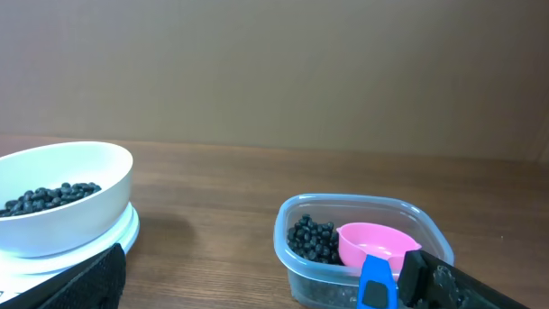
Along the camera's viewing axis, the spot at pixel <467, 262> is 353mm out.
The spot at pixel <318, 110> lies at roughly 602mm from the camera.
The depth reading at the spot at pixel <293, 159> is 588mm.
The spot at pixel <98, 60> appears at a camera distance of 582mm.
